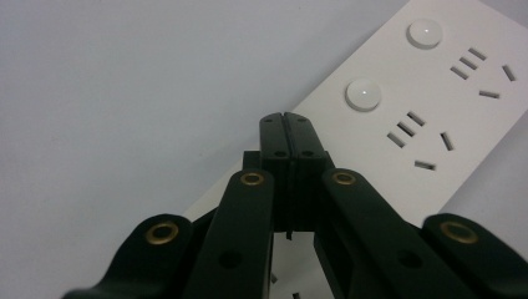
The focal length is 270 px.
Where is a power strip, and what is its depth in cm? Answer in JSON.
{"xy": [425, 94], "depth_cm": 11.1}
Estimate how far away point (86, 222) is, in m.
0.136
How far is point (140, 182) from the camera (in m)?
0.141
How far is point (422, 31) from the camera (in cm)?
11.8
